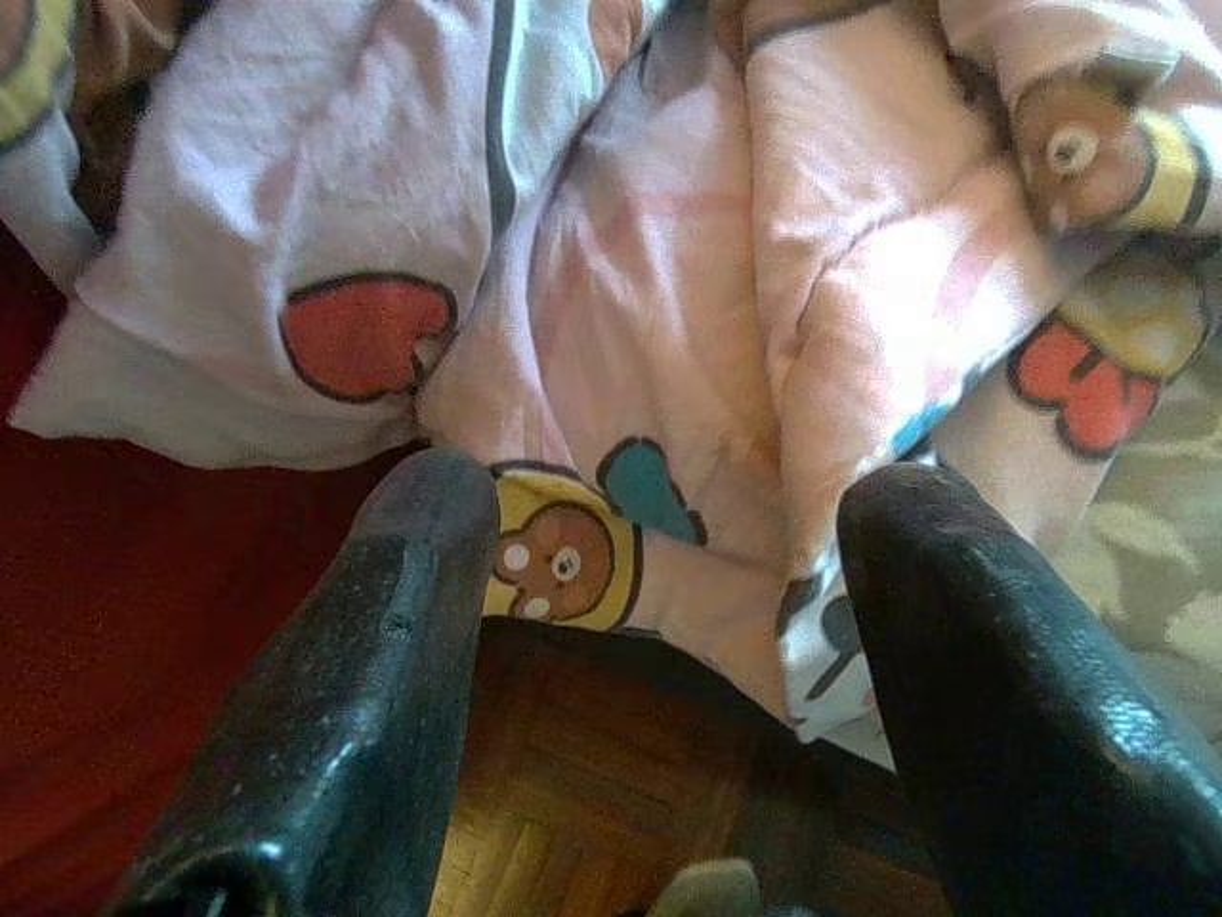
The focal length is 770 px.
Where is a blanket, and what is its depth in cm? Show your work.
Position in the image: (694, 262)
Endpoints: (39, 369), (1182, 369)
Size in the image = 1182 - 39 = 1143 px
Real size ≈ 36.5 cm
Distance from the camera = focal length * real size / size in the image = 770 * 36.5 / 1143 = 24.6 cm
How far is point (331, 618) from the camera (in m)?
0.064
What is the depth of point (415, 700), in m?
0.063
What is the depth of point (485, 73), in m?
0.253
